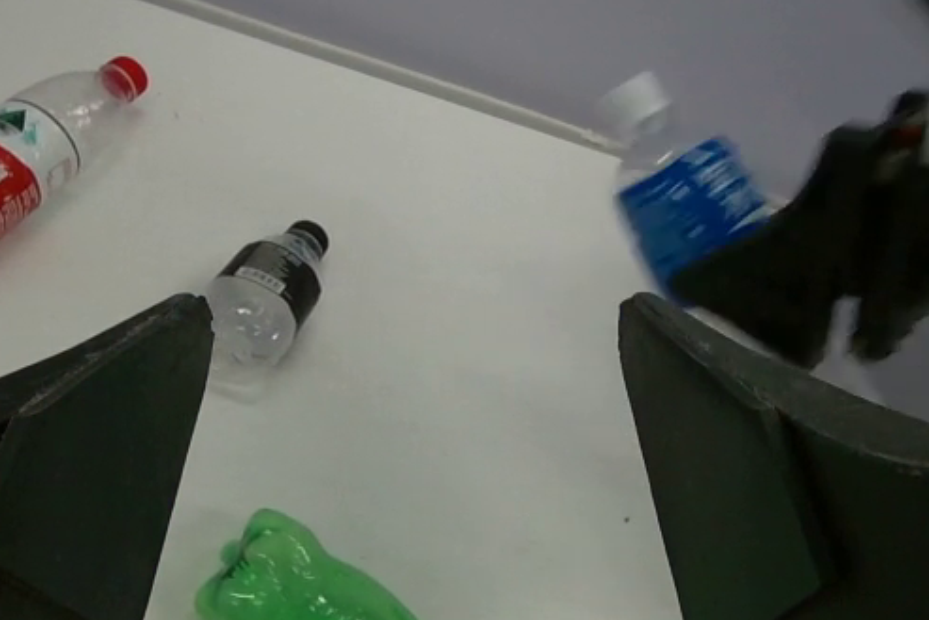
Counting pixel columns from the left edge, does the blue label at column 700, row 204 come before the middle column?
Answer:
no
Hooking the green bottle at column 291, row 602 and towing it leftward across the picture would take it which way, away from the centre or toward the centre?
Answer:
away from the centre
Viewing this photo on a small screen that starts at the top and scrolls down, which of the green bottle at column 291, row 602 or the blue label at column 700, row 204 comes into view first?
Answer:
the blue label
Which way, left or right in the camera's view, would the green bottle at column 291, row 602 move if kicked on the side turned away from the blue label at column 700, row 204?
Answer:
right
